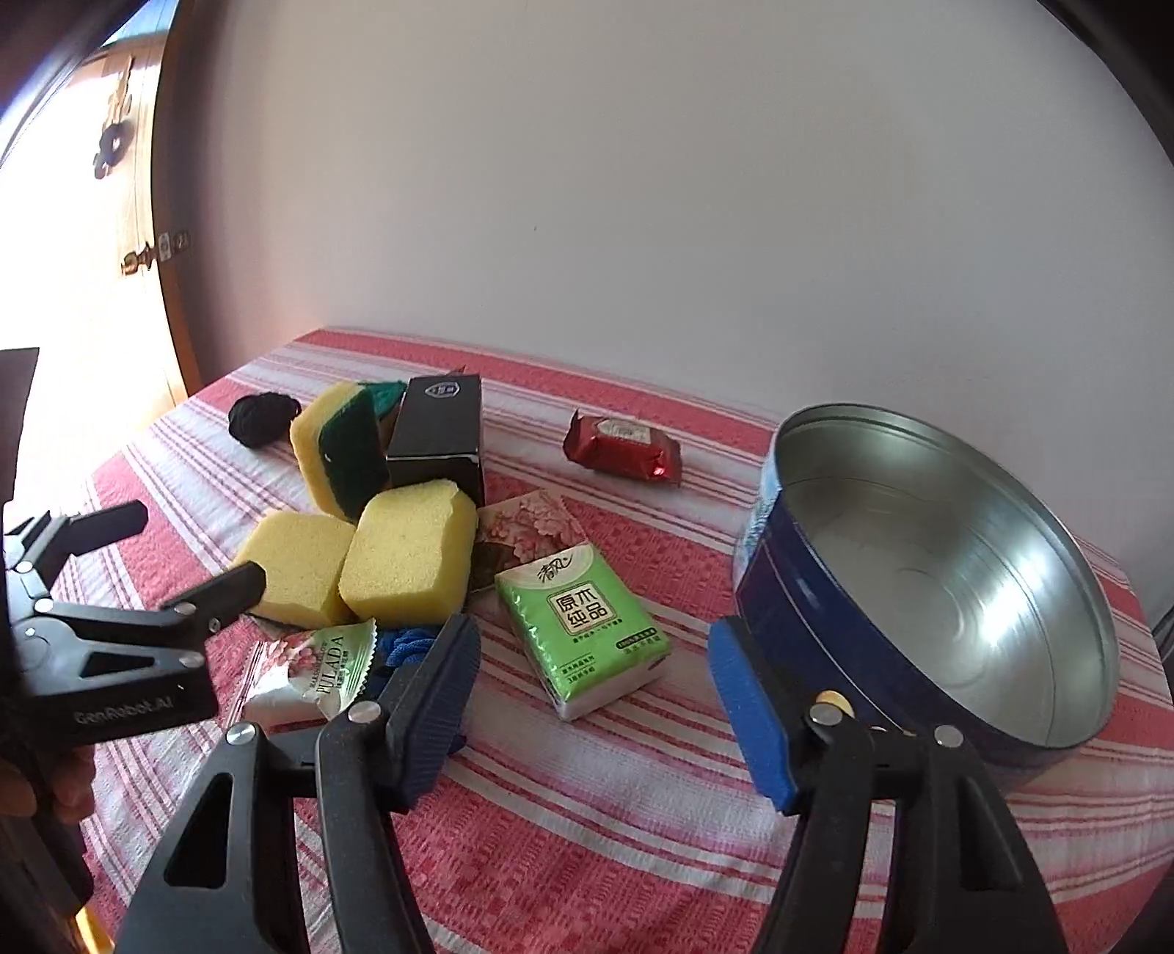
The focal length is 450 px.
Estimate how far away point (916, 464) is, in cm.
24.5
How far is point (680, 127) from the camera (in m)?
0.259
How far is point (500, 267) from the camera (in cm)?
37.4
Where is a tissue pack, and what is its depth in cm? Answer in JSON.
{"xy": [584, 635], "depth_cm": 15.9}
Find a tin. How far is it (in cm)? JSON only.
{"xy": [947, 588], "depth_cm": 21.7}
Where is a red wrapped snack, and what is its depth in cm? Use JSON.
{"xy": [624, 446], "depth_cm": 26.4}
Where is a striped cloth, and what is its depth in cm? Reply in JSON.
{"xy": [588, 845], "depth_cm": 11.4}
